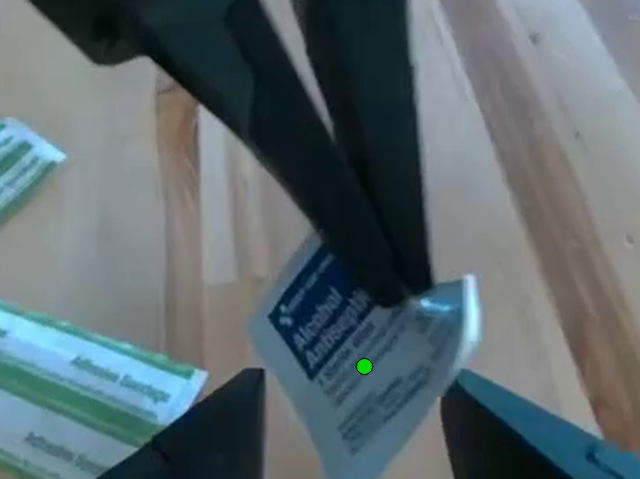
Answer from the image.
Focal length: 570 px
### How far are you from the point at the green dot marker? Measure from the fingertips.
9 mm.

